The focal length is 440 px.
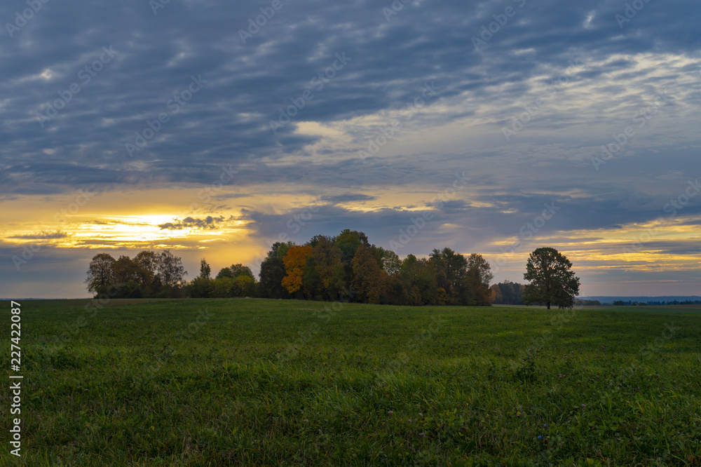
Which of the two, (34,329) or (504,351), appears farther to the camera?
(34,329)

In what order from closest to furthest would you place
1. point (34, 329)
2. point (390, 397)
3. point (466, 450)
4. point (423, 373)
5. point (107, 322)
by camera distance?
point (466, 450)
point (390, 397)
point (423, 373)
point (34, 329)
point (107, 322)

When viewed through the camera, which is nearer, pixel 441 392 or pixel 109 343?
pixel 441 392

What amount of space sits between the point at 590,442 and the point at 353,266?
2720 inches

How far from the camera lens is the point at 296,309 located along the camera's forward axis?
45.8 meters

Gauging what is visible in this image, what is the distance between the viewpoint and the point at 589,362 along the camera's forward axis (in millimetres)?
10203

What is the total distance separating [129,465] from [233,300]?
58.4 m

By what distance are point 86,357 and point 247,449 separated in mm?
6962

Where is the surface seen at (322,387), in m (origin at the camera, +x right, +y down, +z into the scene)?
(-0.51, 2.79, 7.91)

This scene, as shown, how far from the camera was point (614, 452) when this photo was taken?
5289 mm

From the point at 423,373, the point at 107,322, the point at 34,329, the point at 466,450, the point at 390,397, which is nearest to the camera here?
the point at 466,450

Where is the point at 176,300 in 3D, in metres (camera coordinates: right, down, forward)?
(-25.44, 9.78, 63.72)

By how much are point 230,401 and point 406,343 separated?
1351 cm

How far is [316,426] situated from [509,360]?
502 cm

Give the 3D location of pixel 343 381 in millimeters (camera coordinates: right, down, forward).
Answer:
(-137, 2740, 8102)

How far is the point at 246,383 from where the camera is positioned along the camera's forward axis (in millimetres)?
8320

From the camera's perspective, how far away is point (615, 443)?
5.45 metres

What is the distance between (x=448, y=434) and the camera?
591cm

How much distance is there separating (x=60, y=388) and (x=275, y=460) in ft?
17.7

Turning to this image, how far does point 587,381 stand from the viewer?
7.53 m

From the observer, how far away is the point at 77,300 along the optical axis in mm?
70562

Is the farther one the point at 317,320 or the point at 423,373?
the point at 317,320

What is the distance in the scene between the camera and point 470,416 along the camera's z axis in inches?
246
